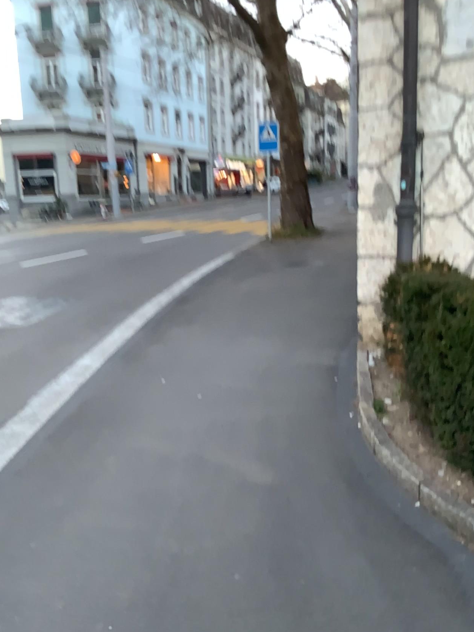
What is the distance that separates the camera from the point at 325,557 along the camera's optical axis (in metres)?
2.34

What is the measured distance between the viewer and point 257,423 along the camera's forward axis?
11.9 feet

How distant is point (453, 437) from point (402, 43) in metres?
2.95

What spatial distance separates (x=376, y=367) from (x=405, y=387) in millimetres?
527

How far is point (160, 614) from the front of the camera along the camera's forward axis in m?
2.11

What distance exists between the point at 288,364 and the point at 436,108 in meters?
2.18

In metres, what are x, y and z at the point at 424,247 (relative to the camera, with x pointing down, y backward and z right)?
(-0.52, -4.55, 1.42)

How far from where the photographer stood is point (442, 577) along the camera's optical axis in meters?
2.19

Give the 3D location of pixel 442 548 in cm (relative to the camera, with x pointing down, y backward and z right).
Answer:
(89, -234, 78)

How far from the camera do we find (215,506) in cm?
277

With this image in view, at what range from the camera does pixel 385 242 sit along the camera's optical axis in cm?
451

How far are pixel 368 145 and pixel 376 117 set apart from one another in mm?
214

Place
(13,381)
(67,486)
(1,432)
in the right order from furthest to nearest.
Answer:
(13,381) → (1,432) → (67,486)

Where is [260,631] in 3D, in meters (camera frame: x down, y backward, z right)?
(1.03, -2.01, 0.08)

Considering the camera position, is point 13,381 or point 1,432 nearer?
point 1,432

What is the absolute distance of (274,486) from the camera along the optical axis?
2900mm

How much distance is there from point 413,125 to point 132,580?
3589 mm

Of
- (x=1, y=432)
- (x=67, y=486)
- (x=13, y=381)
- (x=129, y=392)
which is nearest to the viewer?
(x=67, y=486)

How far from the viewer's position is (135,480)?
3.06 metres

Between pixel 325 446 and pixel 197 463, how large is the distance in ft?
2.29

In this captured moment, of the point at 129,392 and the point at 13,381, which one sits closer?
the point at 129,392

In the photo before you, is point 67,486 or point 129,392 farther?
point 129,392

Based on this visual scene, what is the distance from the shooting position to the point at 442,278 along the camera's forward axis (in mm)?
3040
